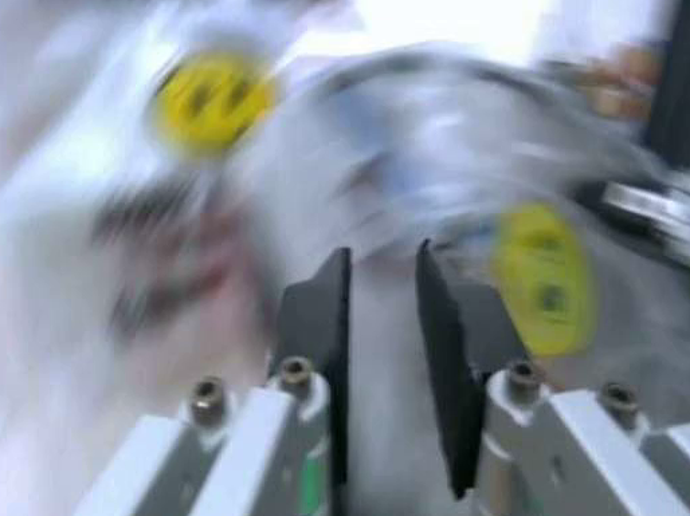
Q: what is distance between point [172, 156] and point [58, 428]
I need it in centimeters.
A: About 18cm.
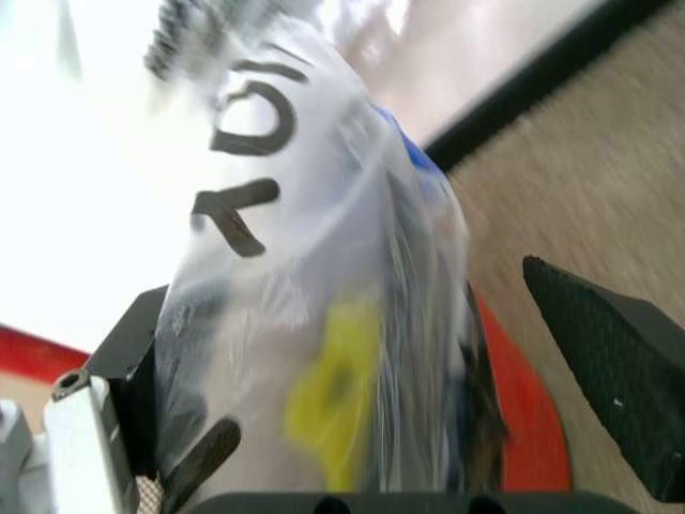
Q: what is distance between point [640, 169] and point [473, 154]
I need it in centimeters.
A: About 16cm.
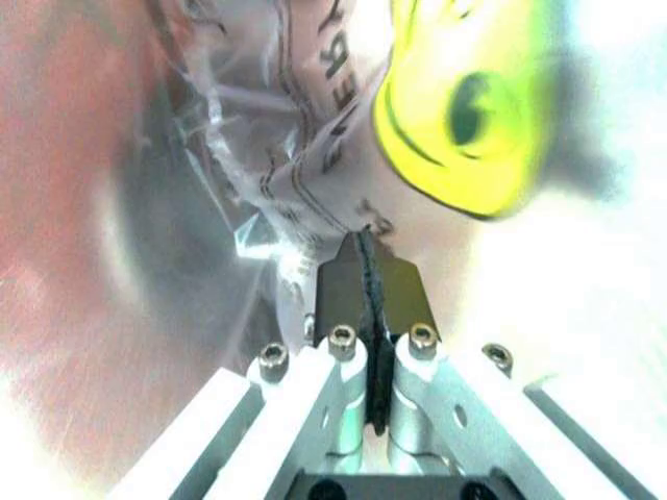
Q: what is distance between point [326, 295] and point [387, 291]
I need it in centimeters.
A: About 2cm.
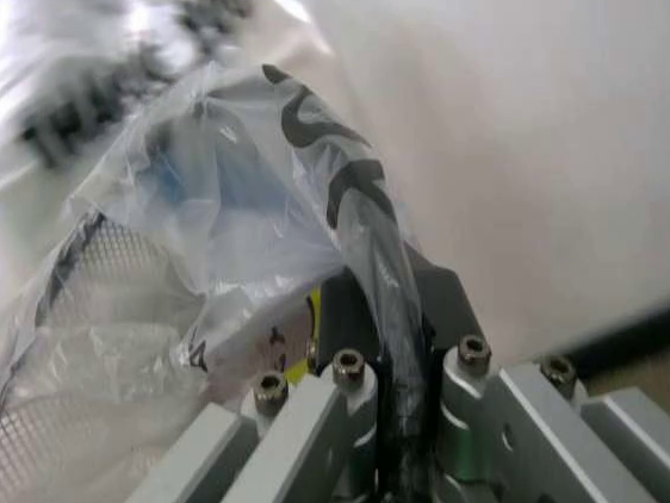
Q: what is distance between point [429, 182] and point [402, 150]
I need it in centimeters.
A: About 4cm.
